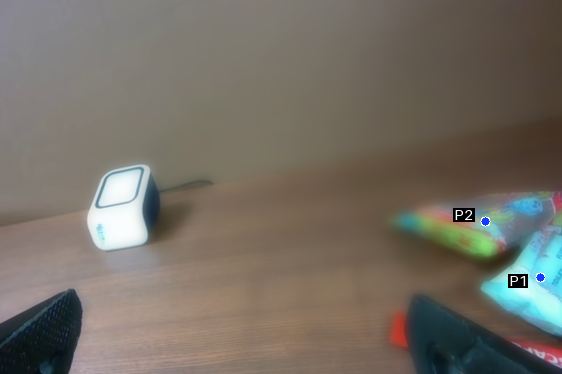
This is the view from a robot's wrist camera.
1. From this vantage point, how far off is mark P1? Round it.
10 inches
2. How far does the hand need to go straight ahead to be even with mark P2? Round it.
7 inches
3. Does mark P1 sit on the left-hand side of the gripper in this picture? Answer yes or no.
no
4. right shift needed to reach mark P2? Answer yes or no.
yes
